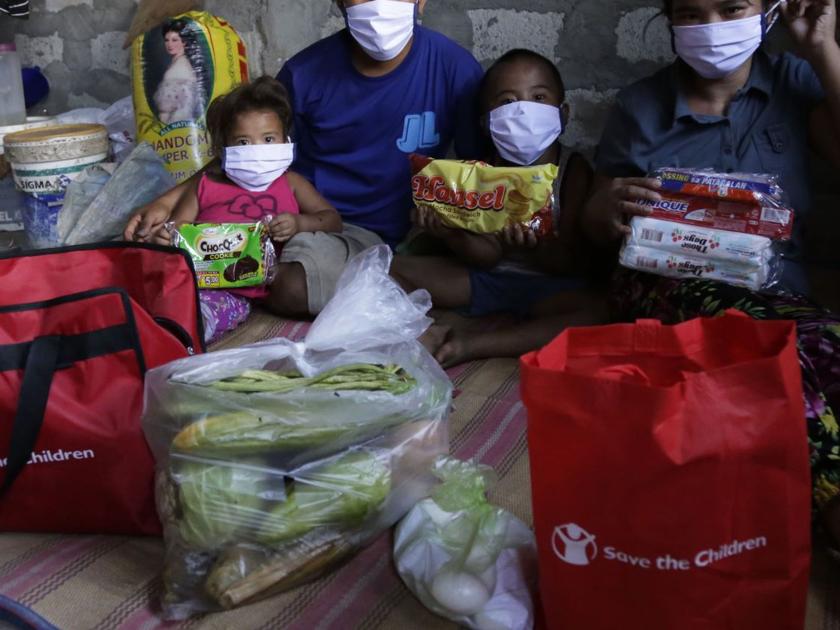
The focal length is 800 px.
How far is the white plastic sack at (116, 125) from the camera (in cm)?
366.8
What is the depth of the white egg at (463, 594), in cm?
115.6
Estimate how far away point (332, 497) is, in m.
1.205
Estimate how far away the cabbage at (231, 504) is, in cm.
117.0
